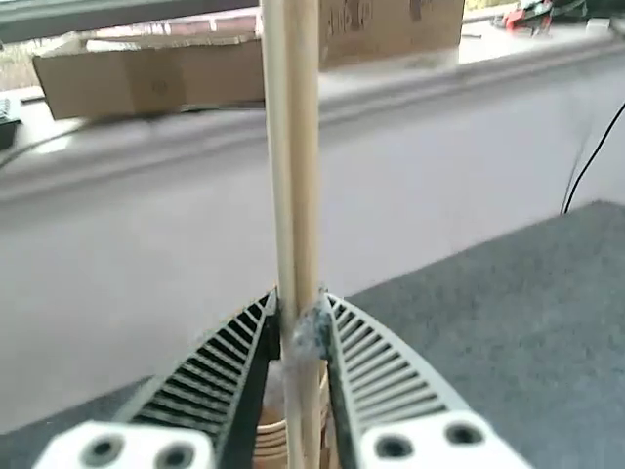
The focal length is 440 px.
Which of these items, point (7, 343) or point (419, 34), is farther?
point (419, 34)

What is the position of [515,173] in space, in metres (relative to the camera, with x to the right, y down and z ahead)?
(0.263, -0.078, 0.576)

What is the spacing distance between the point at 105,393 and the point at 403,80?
42.9 centimetres

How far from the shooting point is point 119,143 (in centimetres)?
33.3

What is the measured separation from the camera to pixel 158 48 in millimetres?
320

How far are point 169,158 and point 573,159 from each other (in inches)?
21.45

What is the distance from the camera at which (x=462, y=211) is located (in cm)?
56.4

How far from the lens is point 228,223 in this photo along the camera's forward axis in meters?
0.43

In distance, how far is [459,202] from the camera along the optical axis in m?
0.56

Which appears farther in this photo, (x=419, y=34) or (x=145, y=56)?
(x=419, y=34)

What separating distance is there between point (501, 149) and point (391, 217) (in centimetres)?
16.7

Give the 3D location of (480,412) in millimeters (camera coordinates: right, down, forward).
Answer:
(149, 160, 394)

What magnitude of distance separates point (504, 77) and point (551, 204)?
0.782 feet

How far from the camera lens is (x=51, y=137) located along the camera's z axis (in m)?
0.32

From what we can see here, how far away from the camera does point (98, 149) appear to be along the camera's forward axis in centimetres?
32.8

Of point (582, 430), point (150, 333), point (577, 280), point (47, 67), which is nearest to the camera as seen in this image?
point (47, 67)

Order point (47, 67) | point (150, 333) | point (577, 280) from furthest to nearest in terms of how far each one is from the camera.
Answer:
point (577, 280) → point (150, 333) → point (47, 67)

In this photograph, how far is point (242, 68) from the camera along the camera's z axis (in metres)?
0.34

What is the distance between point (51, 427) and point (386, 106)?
0.45 m

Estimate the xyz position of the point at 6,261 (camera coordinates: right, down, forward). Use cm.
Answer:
(-24.9, 2.3, 35.9)

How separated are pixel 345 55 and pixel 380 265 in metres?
0.24

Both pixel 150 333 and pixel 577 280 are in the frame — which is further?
pixel 577 280

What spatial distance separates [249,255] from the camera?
45.4cm
